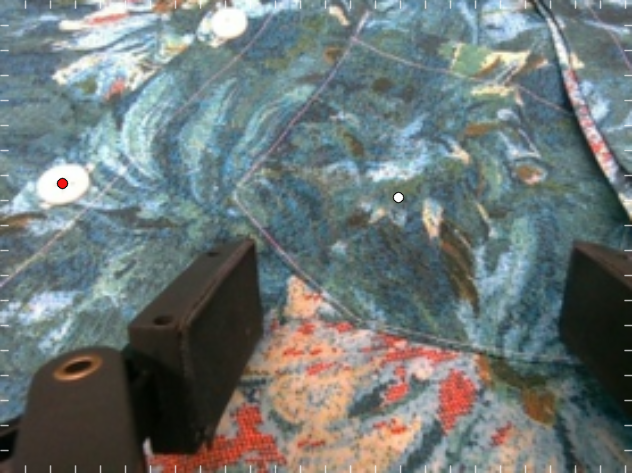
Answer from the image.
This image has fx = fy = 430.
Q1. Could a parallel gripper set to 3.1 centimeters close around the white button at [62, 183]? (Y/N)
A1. Y

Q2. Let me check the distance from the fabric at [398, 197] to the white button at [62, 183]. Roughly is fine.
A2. about 12 centimeters

